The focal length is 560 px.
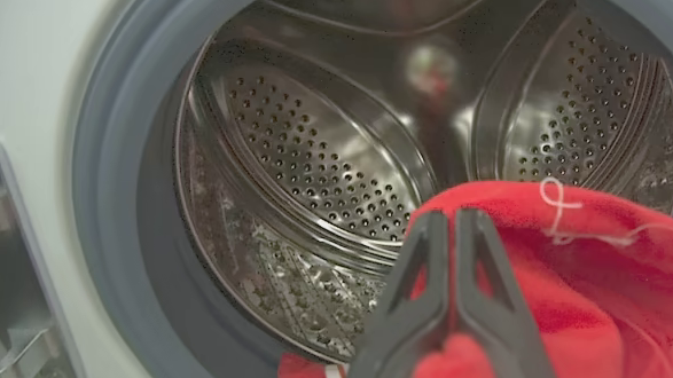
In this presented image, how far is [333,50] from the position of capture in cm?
61.6

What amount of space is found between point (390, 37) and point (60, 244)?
1.298 feet

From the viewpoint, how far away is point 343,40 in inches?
23.93

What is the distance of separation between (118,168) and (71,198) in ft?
0.100

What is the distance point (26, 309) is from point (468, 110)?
456 millimetres

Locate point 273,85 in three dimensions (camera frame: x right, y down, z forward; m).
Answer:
(-0.067, -0.116, 0.660)

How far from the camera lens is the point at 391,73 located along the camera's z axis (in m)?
0.620

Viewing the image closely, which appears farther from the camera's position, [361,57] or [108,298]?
[361,57]

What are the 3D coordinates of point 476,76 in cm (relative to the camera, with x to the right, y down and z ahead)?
(15.3, -12.6, 61.1)

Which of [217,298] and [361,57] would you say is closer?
[217,298]

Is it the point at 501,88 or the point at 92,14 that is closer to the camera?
the point at 92,14

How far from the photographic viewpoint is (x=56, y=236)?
1.000 feet

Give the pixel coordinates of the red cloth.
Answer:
(626, 335)

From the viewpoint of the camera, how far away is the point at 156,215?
31.7 cm

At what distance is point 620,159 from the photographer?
622 millimetres

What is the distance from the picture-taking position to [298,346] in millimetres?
426

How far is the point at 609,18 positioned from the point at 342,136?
1.448 feet

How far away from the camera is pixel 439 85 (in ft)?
2.035
